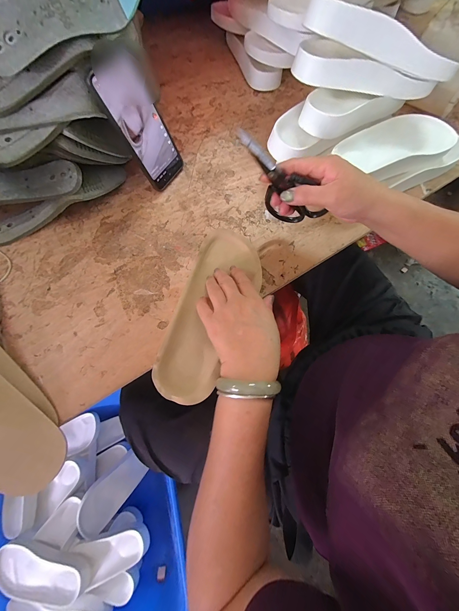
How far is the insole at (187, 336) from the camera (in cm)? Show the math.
Edges: (245, 237), (177, 404)
Physical span parallel to the image plane: about 24.9 cm
Apparent span = sqrt((245 - 177)^2 + (404 - 237)^2) = 180 px
Focal length: about 240 px
Distance from the camera = focal length * physical span / apparent span = 240 * 24.9 / 180 = 33.2 cm
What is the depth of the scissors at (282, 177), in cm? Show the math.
Edges: (245, 131), (281, 221)
Physical span parallel to the image plane: about 12.2 cm
Apparent span = sqrt((281 - 245)^2 + (221 - 131)^2) = 97 px
Distance from the camera = focal length * physical span / apparent span = 240 * 12.2 / 97 = 30.2 cm
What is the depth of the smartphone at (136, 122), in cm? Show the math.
Edges: (105, 38), (161, 190)
Physical span parallel to the image plane: about 24.5 cm
Apparent span = sqrt((161 - 105)^2 + (190 - 38)^2) = 162 px
Distance from the camera = focal length * physical span / apparent span = 240 * 24.5 / 162 = 36.3 cm
